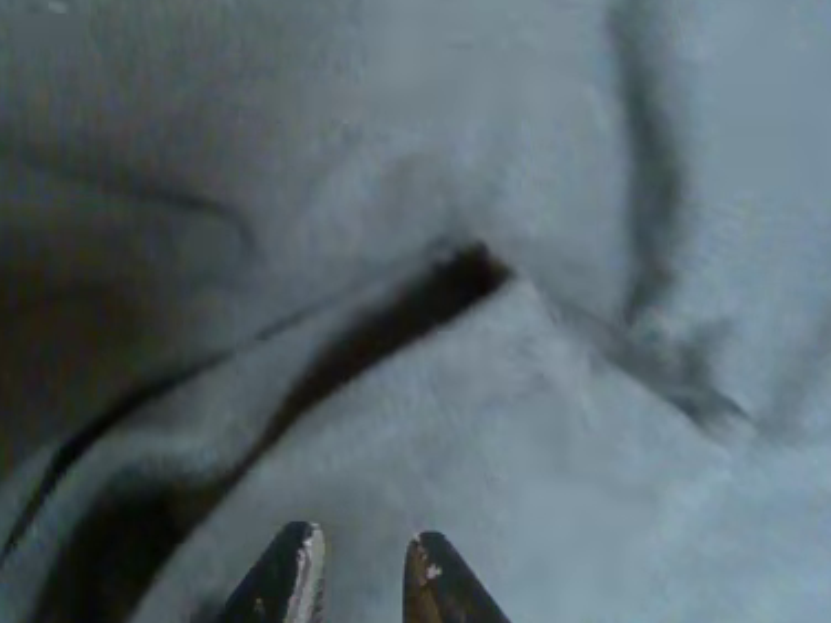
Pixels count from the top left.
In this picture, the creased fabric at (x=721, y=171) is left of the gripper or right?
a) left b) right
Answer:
b
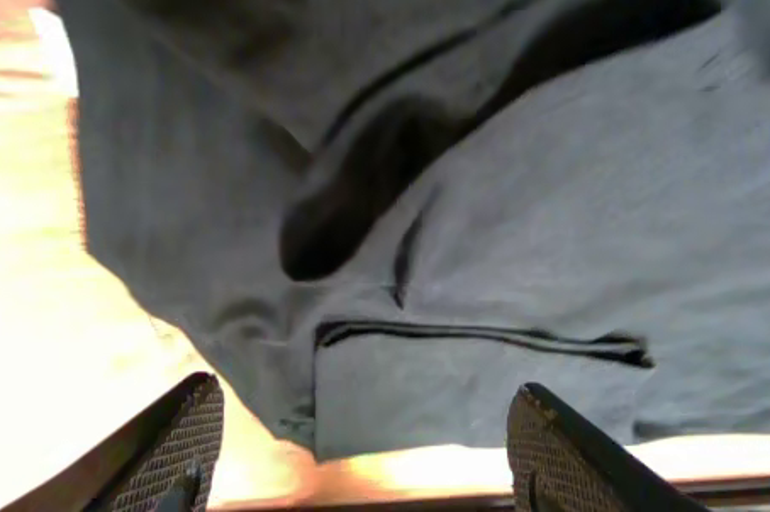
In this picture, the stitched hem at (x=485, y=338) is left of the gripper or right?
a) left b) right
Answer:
b
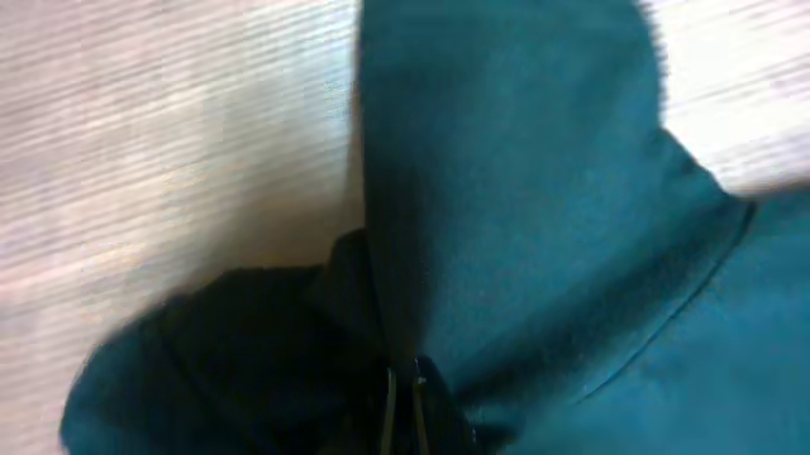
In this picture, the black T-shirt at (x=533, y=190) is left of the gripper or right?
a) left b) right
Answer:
b
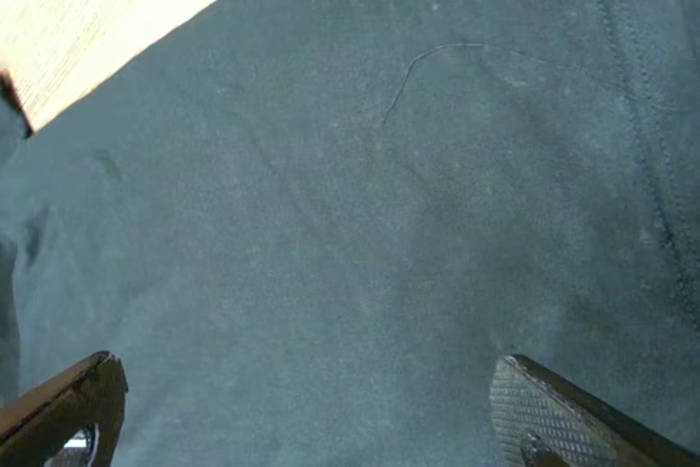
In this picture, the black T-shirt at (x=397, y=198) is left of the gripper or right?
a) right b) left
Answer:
a
